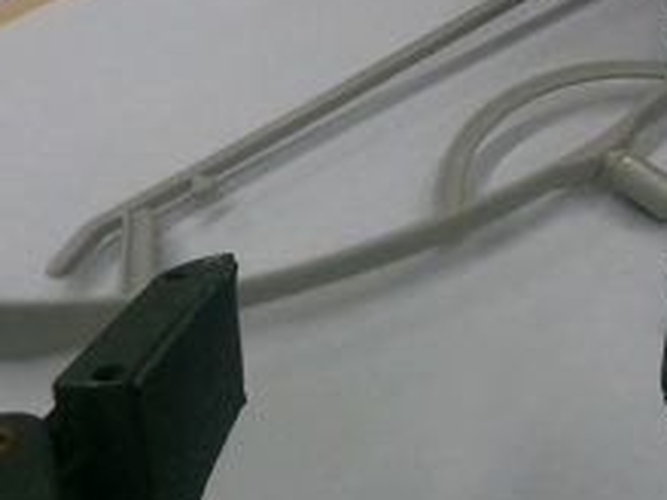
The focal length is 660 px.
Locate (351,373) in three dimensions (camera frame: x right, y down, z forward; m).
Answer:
(0.006, 0.036, 0.191)

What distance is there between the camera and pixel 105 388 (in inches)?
2.73

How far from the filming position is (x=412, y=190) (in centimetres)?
24.0

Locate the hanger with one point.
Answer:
[367, 251]

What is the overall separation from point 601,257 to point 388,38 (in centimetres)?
16.5

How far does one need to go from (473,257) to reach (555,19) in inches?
6.08

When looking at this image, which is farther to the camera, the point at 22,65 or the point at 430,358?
the point at 22,65

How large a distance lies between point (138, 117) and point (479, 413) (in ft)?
0.681

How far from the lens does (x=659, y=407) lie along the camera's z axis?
0.545 feet

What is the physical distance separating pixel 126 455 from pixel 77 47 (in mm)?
338

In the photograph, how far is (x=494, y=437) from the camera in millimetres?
169

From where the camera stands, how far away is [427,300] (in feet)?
0.670

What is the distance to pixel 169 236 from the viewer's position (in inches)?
9.68

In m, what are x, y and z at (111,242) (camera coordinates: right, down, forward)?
(-0.080, -0.003, 0.249)

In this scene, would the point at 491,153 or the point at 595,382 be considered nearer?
the point at 595,382

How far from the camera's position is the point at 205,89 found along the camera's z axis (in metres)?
0.311

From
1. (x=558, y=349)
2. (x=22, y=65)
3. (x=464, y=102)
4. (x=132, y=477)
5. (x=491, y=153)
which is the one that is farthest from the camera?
(x=22, y=65)

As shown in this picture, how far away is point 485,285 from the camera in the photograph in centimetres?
20.4
